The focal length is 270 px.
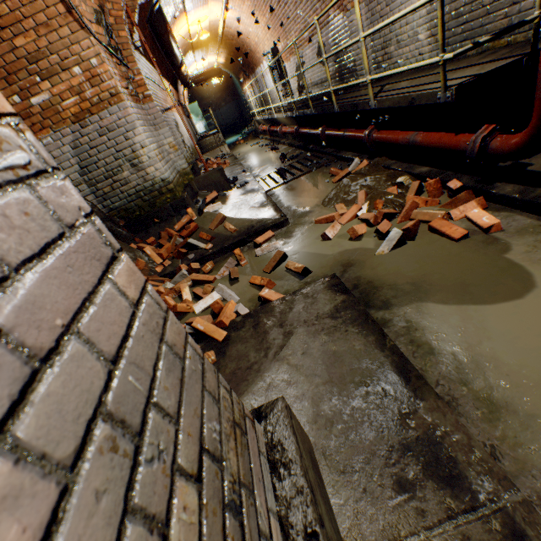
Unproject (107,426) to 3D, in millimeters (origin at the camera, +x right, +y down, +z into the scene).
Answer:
(-220, 211, 366)

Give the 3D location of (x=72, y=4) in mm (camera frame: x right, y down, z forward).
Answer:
(-2417, -3242, 3299)

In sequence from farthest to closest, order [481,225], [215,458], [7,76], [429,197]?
1. [7,76]
2. [429,197]
3. [481,225]
4. [215,458]

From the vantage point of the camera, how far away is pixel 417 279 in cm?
214

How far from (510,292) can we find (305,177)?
14.3 feet

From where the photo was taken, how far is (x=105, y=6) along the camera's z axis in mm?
4316

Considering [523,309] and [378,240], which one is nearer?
[523,309]

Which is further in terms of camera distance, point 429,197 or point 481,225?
point 429,197

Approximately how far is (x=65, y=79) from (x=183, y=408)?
507 centimetres

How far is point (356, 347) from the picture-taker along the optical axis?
1.69 meters

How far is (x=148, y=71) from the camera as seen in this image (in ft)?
23.4

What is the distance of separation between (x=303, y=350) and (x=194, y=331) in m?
1.23

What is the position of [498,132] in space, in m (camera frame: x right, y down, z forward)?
(2.03, -1.23, 2.41)

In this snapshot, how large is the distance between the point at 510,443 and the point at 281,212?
135 inches

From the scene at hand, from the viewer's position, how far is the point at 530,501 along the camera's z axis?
1.02 meters

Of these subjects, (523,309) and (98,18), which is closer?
(523,309)

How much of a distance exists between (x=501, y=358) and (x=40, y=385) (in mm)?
1922

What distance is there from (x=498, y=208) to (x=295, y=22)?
861 cm

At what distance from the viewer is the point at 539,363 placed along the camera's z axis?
1370 mm

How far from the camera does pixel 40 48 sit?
3518 mm

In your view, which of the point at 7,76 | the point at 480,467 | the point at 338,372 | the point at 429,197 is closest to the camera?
the point at 480,467

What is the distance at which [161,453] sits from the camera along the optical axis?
442 mm

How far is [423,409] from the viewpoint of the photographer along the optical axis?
50.6 inches
